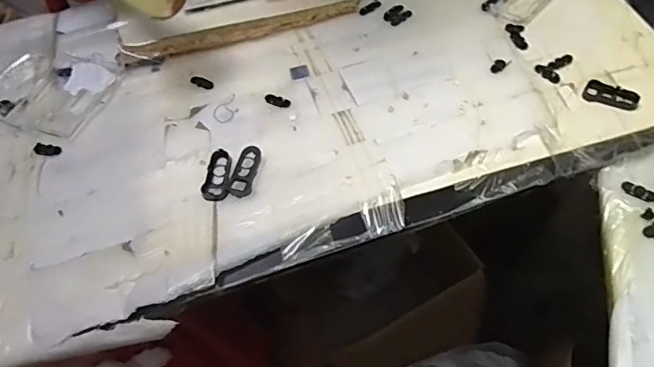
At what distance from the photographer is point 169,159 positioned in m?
0.504

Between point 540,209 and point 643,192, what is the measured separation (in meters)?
0.700

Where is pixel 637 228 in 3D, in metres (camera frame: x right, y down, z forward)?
(0.265, 0.038, 0.416)

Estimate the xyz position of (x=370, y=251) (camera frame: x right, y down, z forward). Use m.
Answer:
(0.103, 0.158, 1.173)

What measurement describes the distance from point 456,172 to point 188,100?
28.9 cm

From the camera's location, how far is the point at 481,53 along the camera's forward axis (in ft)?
1.783

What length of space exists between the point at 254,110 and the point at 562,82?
1.047 feet

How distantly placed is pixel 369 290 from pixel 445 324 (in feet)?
0.996

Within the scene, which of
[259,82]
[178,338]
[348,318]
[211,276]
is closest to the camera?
[211,276]

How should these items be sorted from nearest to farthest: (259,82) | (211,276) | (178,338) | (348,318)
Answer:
1. (211,276)
2. (259,82)
3. (178,338)
4. (348,318)

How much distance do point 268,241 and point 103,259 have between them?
14.4 cm

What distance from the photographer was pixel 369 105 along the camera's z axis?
517 millimetres

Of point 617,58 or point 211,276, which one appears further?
point 617,58

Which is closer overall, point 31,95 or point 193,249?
point 193,249

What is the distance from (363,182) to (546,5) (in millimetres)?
328

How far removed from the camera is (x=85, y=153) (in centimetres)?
53.2

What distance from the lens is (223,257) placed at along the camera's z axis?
434 millimetres

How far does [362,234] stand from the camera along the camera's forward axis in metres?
0.442

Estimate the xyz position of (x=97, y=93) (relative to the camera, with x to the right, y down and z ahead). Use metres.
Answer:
(-0.249, -0.097, 0.581)

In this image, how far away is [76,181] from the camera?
51.3 centimetres

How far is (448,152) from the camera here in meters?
0.473

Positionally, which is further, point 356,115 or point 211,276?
point 356,115

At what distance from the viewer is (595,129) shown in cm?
47.2
